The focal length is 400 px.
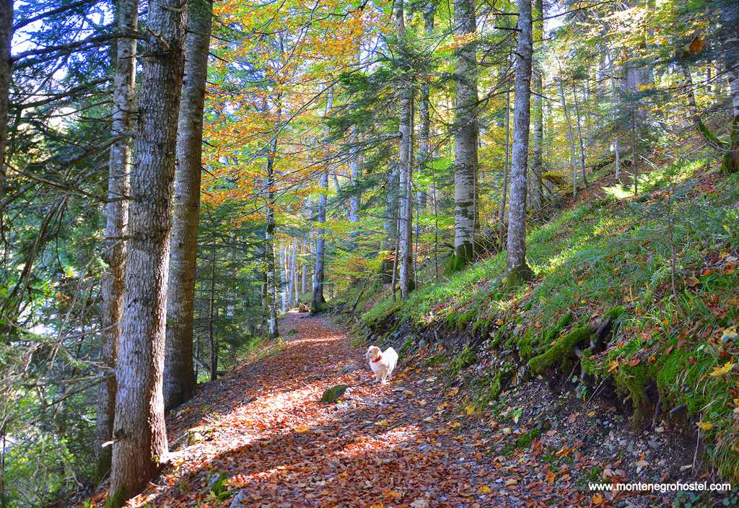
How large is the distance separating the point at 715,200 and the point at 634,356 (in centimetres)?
347

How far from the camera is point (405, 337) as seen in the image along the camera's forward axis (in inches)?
377

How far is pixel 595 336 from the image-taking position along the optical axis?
4.48 m

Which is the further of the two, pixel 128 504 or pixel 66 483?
pixel 66 483

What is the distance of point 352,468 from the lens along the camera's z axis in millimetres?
4590

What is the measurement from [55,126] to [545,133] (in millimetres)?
16782

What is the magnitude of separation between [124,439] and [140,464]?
36cm

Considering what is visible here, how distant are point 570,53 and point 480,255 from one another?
325 inches

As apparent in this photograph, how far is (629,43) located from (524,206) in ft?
21.6

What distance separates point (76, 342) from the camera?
19.0 feet

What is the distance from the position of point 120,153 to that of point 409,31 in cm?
713

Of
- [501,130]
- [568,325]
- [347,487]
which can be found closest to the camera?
[347,487]

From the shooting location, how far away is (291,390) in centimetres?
772

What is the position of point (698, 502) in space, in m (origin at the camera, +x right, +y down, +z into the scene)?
(2.25, 1.70, 2.73)

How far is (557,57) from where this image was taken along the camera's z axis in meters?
13.5

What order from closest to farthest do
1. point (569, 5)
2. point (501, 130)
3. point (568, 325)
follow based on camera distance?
point (568, 325), point (569, 5), point (501, 130)

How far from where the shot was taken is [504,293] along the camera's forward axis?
7098mm

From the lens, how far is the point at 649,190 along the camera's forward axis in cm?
892

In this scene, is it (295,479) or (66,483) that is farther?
(66,483)

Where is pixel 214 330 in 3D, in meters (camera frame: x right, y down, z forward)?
(-5.05, 2.51, 13.03)

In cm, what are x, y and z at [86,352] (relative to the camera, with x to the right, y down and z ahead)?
(-740, 257, 1045)

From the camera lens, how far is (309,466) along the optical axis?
15.5 feet
